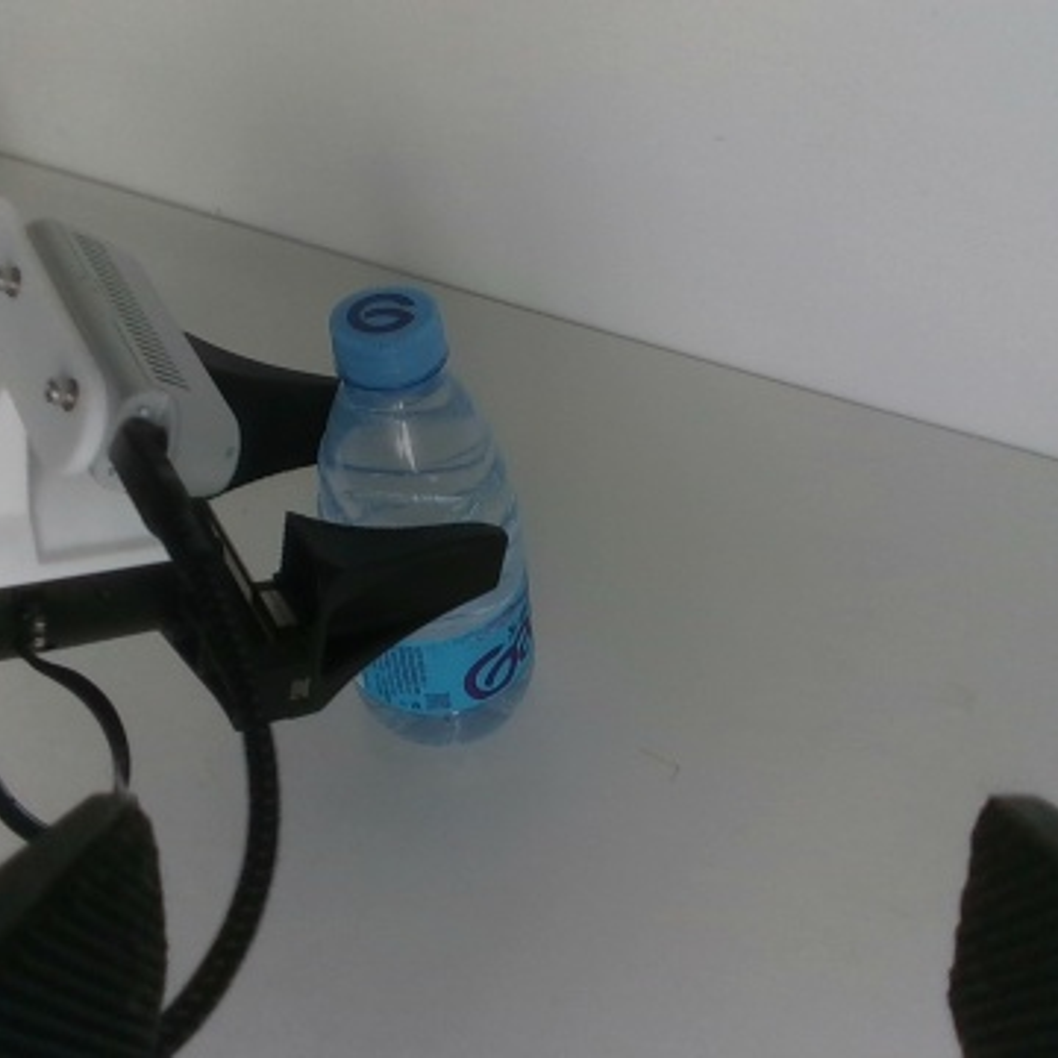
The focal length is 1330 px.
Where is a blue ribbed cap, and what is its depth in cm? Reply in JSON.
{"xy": [386, 321], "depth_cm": 36.5}
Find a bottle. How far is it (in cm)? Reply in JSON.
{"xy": [412, 468], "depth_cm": 38.3}
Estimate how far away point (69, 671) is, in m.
0.491
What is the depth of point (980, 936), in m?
0.113
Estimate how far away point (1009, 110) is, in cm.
46.9
